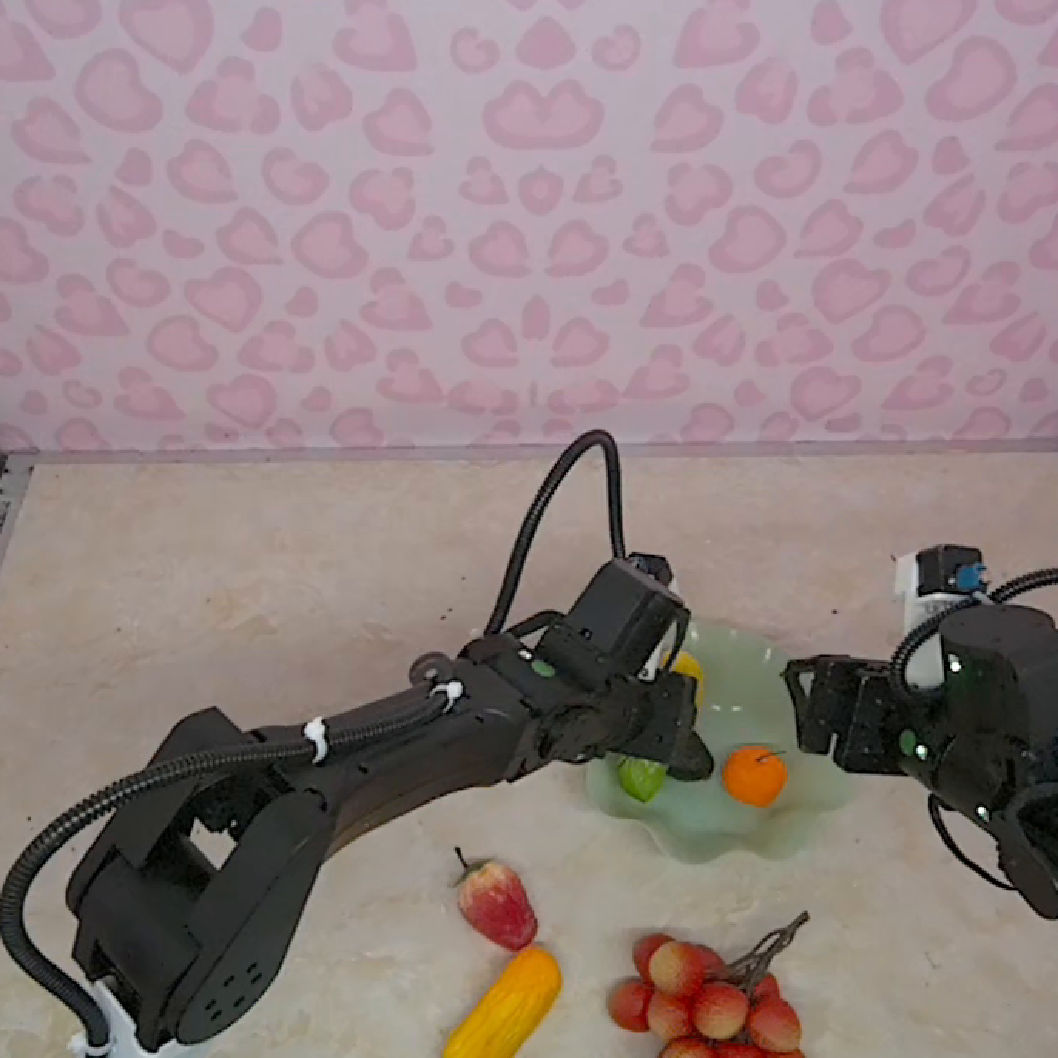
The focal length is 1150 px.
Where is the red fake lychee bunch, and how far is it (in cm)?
(730, 1041), 79.6 cm
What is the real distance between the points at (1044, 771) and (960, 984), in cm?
36.3
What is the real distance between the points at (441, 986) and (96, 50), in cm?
79.4
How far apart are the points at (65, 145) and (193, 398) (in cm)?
29.0
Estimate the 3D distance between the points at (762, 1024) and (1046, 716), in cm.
33.8
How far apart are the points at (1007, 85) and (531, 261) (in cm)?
43.0
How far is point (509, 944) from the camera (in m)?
0.88
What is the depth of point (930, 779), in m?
0.68
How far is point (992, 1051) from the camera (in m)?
0.84
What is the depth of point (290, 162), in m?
1.02
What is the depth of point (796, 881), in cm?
92.7
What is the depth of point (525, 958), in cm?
86.1
